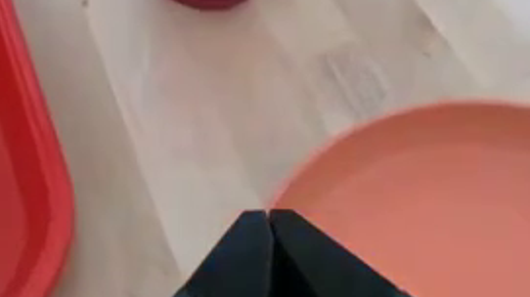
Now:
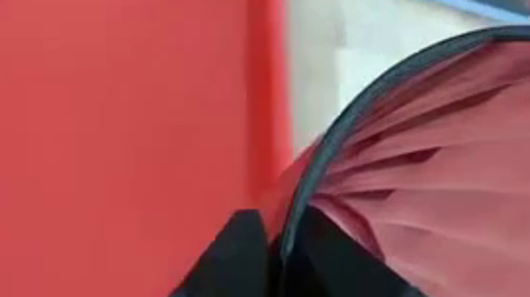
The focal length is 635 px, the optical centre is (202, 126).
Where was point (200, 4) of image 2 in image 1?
out of view
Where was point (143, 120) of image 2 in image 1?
out of view
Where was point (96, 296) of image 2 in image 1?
out of view
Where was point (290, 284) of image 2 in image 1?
on the gripper
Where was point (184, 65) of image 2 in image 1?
out of view
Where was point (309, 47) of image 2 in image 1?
out of view
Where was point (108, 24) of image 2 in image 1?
out of view
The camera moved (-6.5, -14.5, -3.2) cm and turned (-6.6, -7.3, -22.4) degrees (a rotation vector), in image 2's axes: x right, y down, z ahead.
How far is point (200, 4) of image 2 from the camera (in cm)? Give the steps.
Same point in image 1: out of view, so can't triangulate
Estimated depth: about 39.9 cm
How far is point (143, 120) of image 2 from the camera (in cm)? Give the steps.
Same point in image 1: out of view, so can't triangulate
Estimated depth: about 36.0 cm
